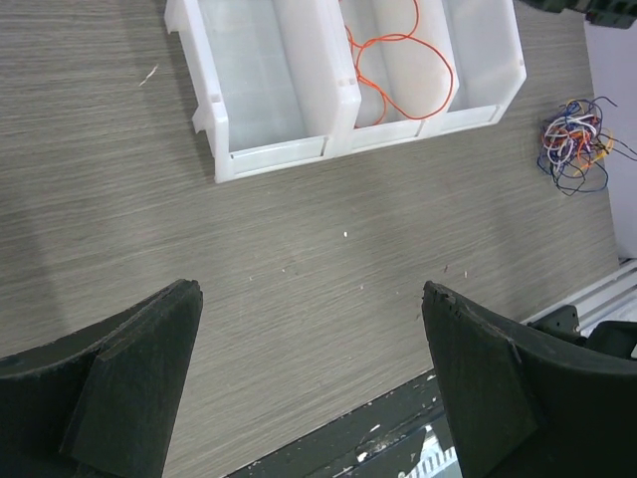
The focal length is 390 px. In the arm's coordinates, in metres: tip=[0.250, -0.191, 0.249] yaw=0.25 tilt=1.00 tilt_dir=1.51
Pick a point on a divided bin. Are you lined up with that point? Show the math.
Divided bin: at (282, 100)
Where the gripper would land if lowered vertically: (201, 273)
Gap right in the image ~ 0.074 m
Gap up in the image ~ 0.172 m
Image right, in the arm's axes = (cos(yaw), sin(yaw)) = (cos(0.25), sin(0.25)) = (0.969, 0.247)
Image up, in the arm's axes = (-sin(yaw), cos(yaw)) = (-0.247, 0.969)
Move = gap right * image right + gap up * image up = 0.074 * (0.969, 0.247) + 0.172 * (-0.247, 0.969) = (0.029, 0.185) m
New position = tip + move = (0.250, -0.191) + (0.029, 0.185) = (0.279, -0.006) m
Distance to move = sqrt(0.029**2 + 0.185**2) = 0.187 m
Lined up (within 0.02 m)? 0.187 >= 0.02, so no
